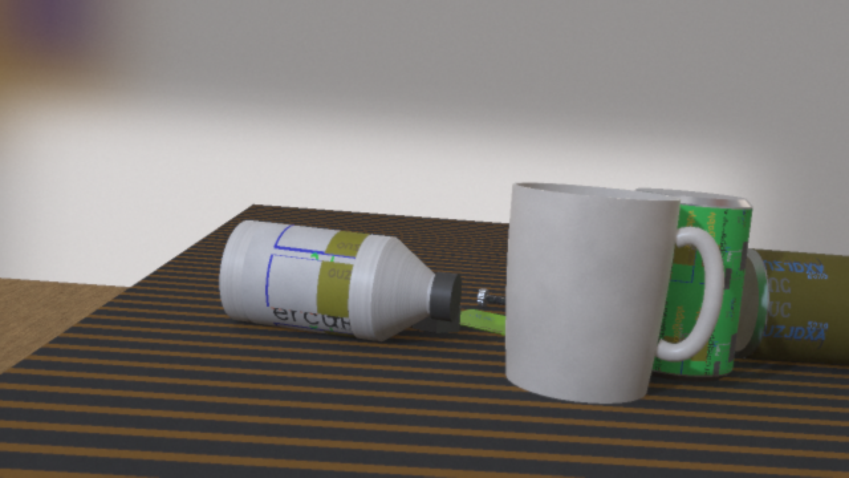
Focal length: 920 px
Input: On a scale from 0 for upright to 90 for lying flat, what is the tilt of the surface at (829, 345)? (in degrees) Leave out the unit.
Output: 31
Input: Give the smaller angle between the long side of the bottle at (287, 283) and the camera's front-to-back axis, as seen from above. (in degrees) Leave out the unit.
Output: 75
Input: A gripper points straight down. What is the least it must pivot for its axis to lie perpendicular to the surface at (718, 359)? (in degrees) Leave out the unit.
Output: 90
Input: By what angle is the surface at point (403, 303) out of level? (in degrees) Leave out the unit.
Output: 82
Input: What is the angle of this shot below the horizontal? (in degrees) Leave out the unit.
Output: 7
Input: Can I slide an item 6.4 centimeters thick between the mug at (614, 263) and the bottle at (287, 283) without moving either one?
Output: no
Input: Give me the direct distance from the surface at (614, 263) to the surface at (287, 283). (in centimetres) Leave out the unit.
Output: 20.6
